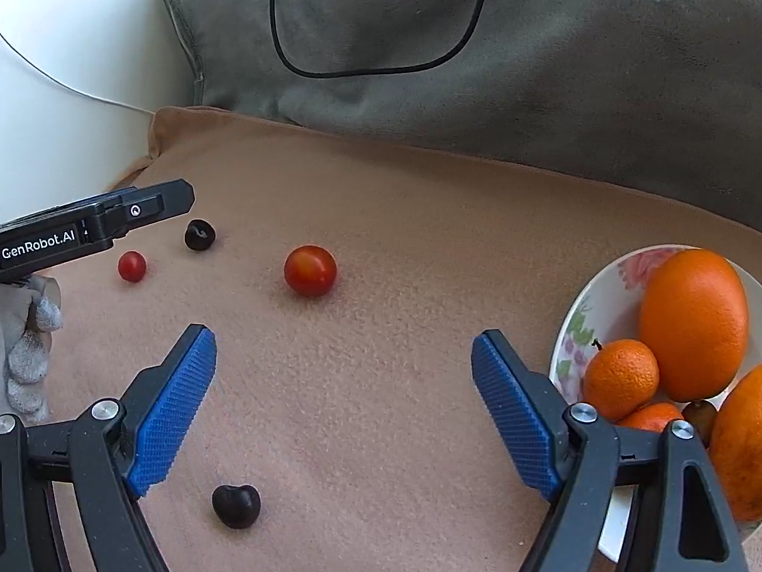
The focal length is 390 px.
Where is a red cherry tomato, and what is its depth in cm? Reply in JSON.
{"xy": [312, 270], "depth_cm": 23.0}
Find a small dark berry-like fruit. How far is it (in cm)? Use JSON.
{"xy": [238, 506], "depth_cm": 14.1}
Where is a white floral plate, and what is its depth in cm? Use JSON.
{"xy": [605, 310], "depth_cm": 16.3}
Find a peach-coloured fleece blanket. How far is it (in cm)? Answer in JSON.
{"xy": [399, 523], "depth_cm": 13.8}
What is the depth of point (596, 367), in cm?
13.4
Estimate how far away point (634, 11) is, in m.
0.14
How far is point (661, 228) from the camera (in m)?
0.20
